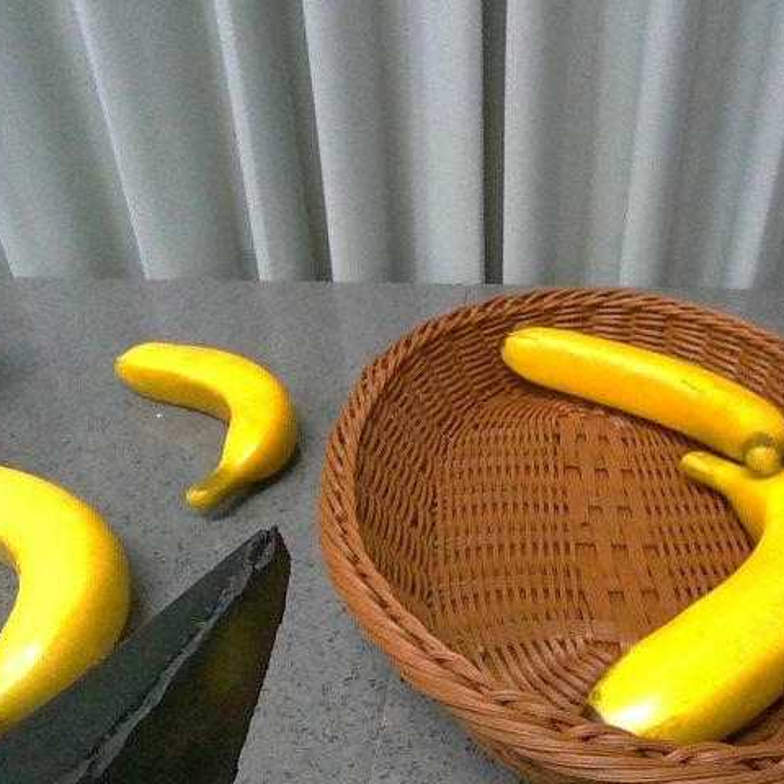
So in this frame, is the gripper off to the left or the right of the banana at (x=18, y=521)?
Right.
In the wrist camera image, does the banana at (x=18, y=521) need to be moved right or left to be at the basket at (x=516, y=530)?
Right.
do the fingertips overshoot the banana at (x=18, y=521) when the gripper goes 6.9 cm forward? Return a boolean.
False
